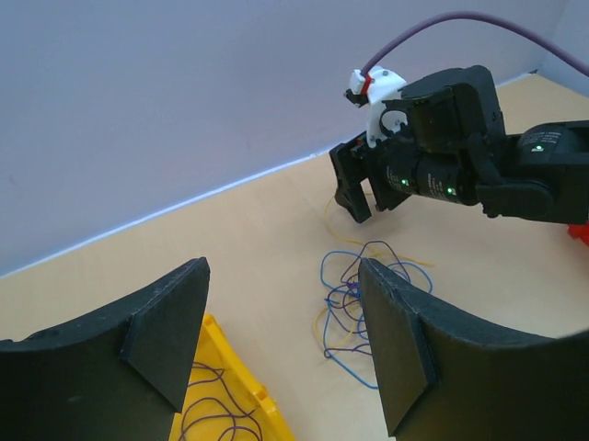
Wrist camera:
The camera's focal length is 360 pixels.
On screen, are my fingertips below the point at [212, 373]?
no
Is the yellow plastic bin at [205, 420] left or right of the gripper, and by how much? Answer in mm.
left: 85 mm
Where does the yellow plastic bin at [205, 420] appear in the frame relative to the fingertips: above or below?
below
